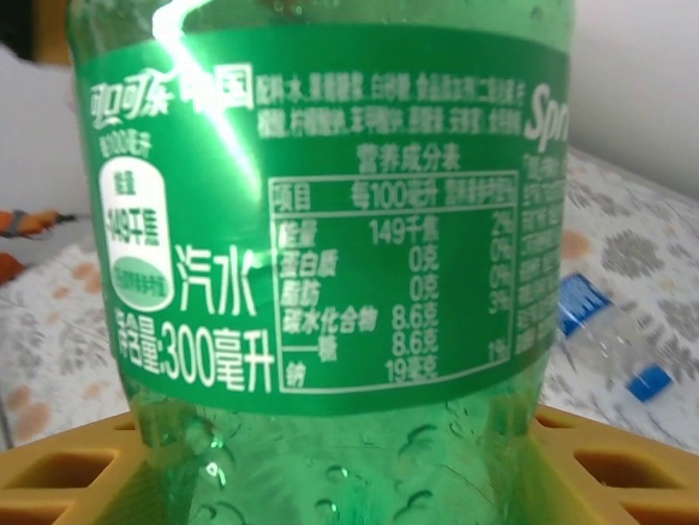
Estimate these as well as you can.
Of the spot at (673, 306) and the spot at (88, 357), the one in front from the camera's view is the spot at (673, 306).
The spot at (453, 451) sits 63 millimeters from the camera.
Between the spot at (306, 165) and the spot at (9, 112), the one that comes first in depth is the spot at (306, 165).
